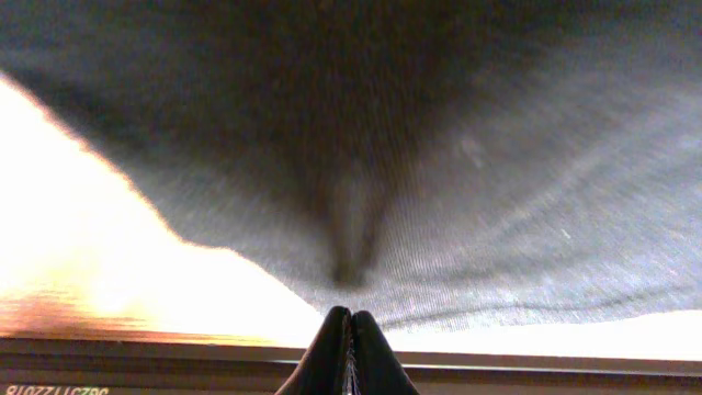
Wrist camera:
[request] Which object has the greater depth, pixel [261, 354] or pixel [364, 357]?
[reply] Pixel [261, 354].
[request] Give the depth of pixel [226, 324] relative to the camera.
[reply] 143mm.
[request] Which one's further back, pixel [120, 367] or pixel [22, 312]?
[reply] Pixel [120, 367].
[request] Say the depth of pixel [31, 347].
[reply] 160mm.
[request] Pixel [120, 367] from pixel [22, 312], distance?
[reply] 46mm.
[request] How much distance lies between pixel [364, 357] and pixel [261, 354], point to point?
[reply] 113mm.
